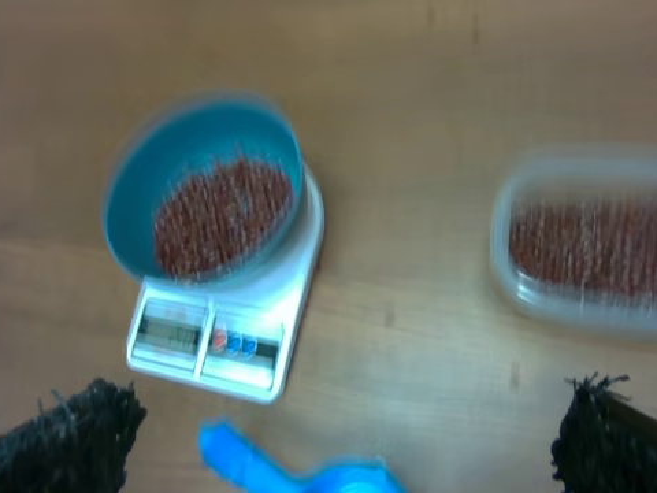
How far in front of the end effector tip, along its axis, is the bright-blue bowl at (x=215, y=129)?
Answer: The bright-blue bowl: 33.3 centimetres.
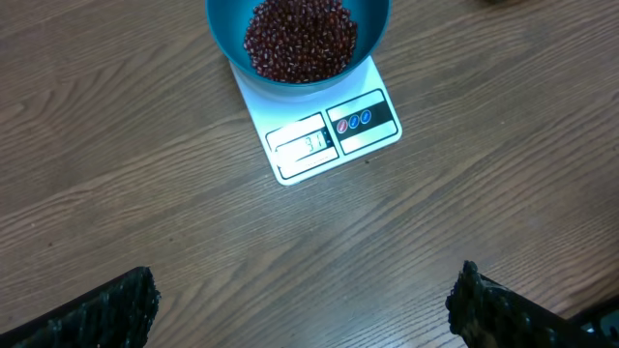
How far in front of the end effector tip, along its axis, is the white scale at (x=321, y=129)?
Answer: The white scale: 26.6 centimetres.
